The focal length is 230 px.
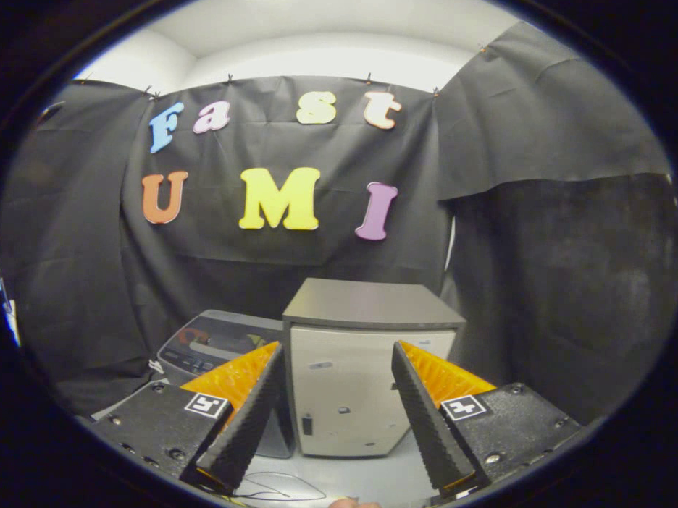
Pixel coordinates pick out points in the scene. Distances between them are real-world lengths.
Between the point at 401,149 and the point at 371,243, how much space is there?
20.07 inches

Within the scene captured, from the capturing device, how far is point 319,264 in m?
1.02

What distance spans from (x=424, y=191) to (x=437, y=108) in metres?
0.52

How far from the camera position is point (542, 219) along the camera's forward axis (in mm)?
438

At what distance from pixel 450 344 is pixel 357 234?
68.4 cm

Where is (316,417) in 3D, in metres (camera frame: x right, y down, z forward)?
(-0.063, 0.502, 0.472)

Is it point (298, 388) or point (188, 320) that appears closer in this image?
point (298, 388)

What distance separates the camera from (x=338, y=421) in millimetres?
471

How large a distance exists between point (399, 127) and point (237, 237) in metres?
0.96

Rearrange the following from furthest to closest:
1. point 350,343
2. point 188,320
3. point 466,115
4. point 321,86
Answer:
point 188,320 > point 321,86 > point 466,115 > point 350,343

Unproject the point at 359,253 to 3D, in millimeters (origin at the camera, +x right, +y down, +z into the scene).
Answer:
(89, -2, 1008)

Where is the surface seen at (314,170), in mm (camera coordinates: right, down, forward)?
(-107, -415, 949)

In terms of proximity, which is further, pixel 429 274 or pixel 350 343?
pixel 429 274

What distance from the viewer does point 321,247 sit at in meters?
1.00

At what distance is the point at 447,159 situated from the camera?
2.731ft

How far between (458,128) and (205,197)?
3.835 ft

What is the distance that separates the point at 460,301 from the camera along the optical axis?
2.808 feet

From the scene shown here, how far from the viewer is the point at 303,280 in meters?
1.03

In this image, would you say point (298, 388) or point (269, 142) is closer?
point (298, 388)

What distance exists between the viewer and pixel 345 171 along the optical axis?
0.95m

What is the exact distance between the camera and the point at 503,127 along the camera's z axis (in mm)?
437

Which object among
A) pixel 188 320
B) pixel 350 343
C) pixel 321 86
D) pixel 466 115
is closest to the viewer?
pixel 350 343

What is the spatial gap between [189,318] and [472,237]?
57.06 inches
